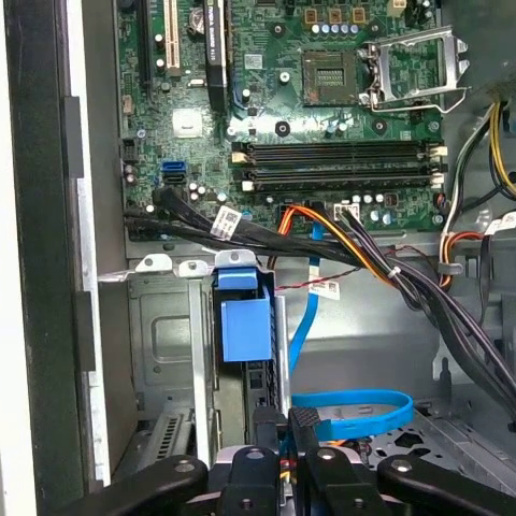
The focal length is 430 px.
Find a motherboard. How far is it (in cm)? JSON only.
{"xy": [247, 113], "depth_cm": 32.1}
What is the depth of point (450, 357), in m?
0.29
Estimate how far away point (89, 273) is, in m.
0.17
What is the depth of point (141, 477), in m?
0.10
